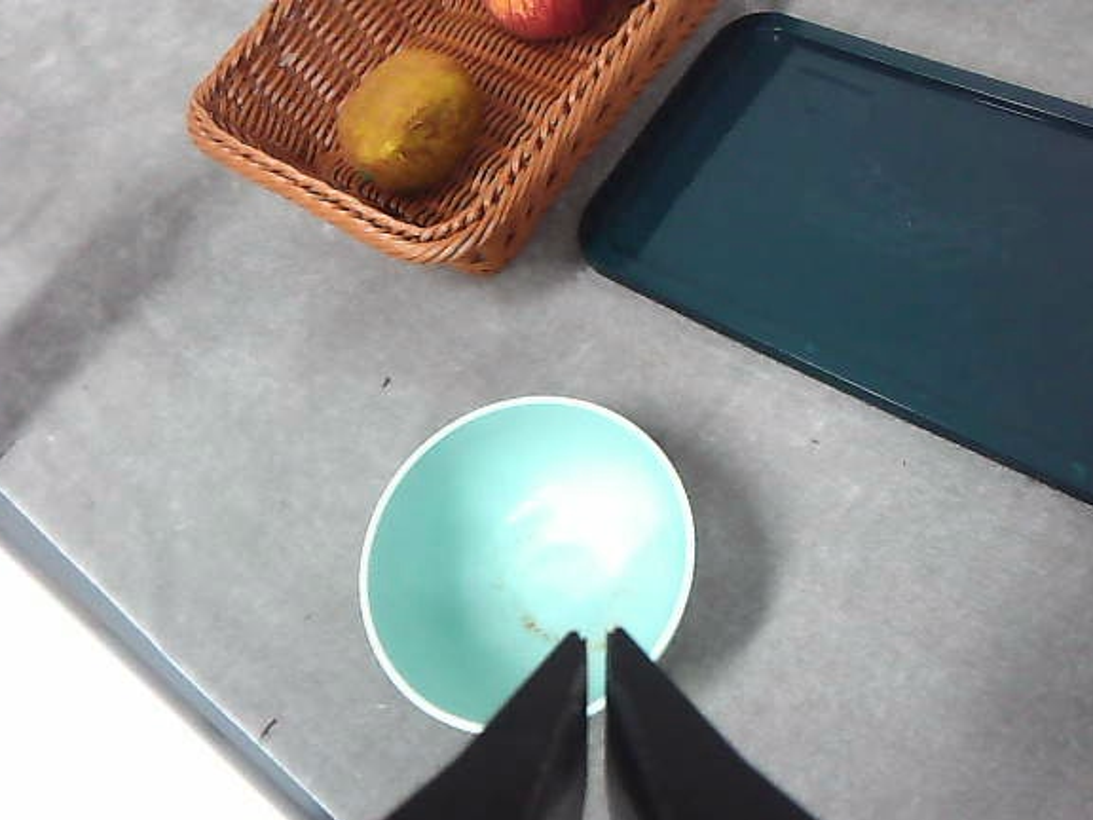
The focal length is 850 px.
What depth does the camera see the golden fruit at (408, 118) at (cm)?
39.2
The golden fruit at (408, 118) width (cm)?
6.9
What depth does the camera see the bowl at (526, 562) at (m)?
0.352
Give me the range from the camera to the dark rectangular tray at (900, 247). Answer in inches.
14.3
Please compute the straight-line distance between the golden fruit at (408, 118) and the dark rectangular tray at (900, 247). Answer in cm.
22.6
